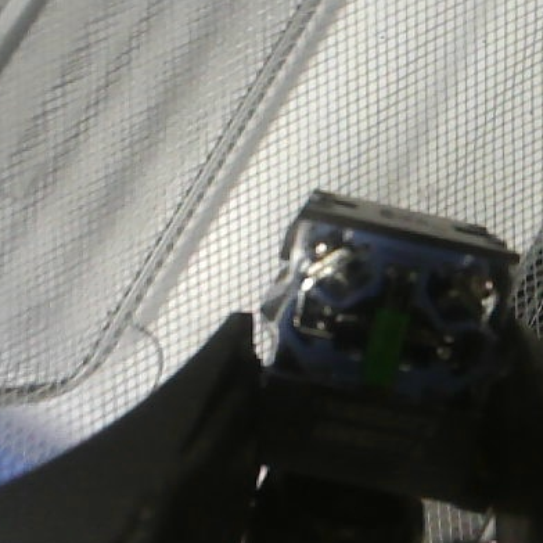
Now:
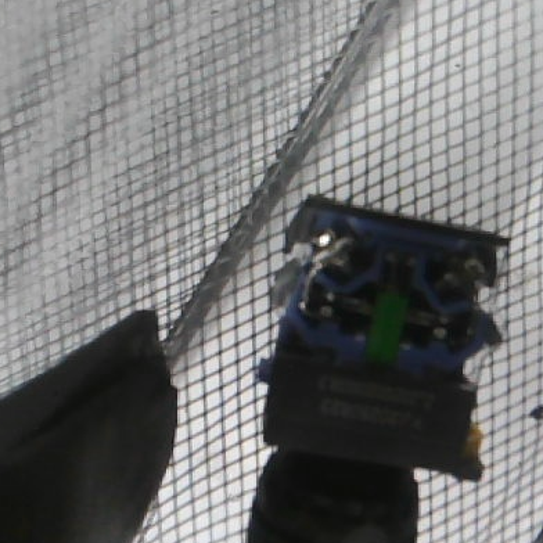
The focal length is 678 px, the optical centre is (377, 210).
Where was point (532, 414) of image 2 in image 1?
hidden
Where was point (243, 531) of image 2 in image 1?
hidden
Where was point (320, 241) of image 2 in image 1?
moved
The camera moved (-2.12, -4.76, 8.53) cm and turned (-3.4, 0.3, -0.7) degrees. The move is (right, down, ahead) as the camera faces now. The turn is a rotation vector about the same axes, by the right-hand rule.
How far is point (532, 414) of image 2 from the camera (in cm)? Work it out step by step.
Same point in image 1: hidden, so can't triangulate
Estimated depth ≈ 22.1 cm
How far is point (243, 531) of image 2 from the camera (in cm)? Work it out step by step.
Same point in image 1: hidden, so can't triangulate
Estimated depth ≈ 22.1 cm
